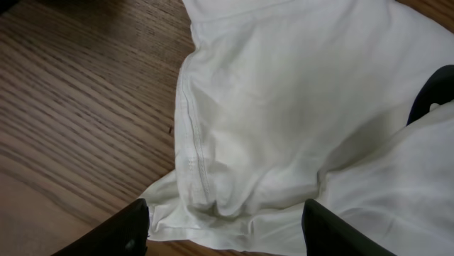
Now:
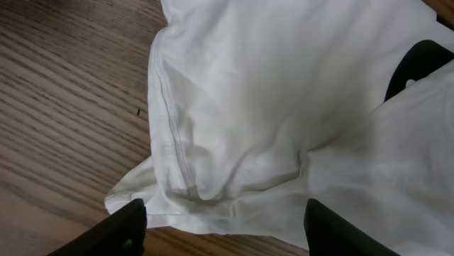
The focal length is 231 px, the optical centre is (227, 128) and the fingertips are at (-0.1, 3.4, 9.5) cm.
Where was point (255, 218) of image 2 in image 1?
[272, 236]
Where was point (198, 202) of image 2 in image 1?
[217, 217]
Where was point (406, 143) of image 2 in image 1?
[429, 166]
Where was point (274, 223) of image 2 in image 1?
[292, 242]
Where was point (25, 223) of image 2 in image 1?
[58, 229]
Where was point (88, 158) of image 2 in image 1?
[120, 171]
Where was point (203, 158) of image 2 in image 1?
[224, 174]
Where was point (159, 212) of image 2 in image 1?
[180, 225]
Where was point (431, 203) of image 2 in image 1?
out of view
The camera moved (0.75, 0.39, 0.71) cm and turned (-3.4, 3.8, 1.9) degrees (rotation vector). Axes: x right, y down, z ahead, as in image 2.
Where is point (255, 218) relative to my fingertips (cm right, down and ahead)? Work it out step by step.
Same point in image 1: (272, 236)
Lens distortion: small
Corrected for the turn = (272, 236) rotated by (3.4, -3.8, -1.9) degrees = (259, 217)
Parallax in x = 259 - 255 = 4 px, too small to triangulate
Depth ≈ 17.2 cm
Right of the camera = (x - centre x) * depth / focal length = (255 - 227) * 17.2 / 231 = 2.1 cm
Down from the camera = (y - centre y) * depth / focal length = (218 - 128) * 17.2 / 231 = 6.7 cm
Offset = (right, down, depth) - fingertips = (2.1, 6.7, 17.2) - (-0.1, 3.4, 9.5) = (2.2, 3.3, 7.7) cm
If I closed now, would that point be between the fingertips? no
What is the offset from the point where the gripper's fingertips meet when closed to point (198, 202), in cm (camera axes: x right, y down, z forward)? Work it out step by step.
Same point in image 1: (217, 217)
Lens distortion: small
Corrected for the turn = (217, 217) rotated by (3.4, -3.8, -1.9) degrees = (205, 202)
Parallax in x = 205 - 198 = 7 px, too small to triangulate
Depth ≈ 16.9 cm
Right of the camera = (x - centre x) * depth / focal length = (198 - 227) * 16.9 / 231 = -2.1 cm
Down from the camera = (y - centre y) * depth / focal length = (202 - 128) * 16.9 / 231 = 5.4 cm
Offset = (right, down, depth) - fingertips = (-2.1, 5.4, 16.9) - (-0.1, 3.4, 9.5) = (-2.0, 2.0, 7.4) cm
If I closed now, would that point be between the fingertips? no
